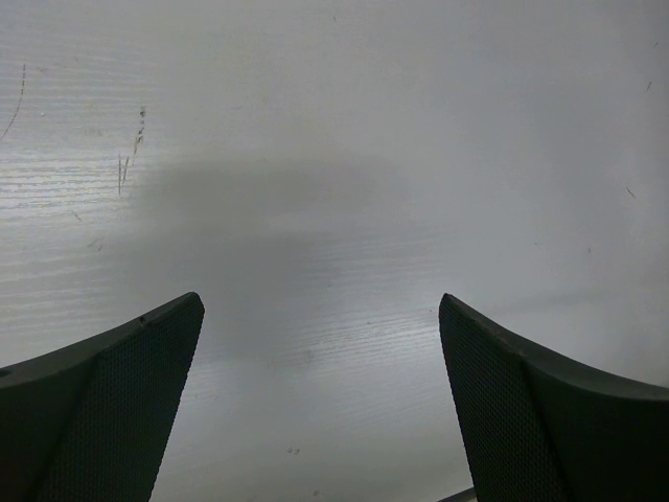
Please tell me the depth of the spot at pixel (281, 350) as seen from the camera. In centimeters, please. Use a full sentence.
The camera depth at the spot at pixel (281, 350) is 26.5 centimeters.
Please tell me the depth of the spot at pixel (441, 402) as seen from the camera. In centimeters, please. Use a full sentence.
The camera depth at the spot at pixel (441, 402) is 32.4 centimeters.
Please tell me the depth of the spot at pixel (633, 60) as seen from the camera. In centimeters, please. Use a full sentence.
The camera depth at the spot at pixel (633, 60) is 36.1 centimeters.
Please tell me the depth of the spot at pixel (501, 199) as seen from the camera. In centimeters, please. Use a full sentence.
The camera depth at the spot at pixel (501, 199) is 32.1 centimeters.
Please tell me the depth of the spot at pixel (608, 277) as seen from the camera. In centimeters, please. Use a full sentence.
The camera depth at the spot at pixel (608, 277) is 38.6 centimeters.
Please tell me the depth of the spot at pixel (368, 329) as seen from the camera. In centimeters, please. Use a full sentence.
The camera depth at the spot at pixel (368, 329) is 28.9 centimeters.
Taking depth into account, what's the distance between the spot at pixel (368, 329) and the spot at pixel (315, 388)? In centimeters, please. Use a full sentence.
The real-world distance between the spot at pixel (368, 329) and the spot at pixel (315, 388) is approximately 5.4 centimeters.
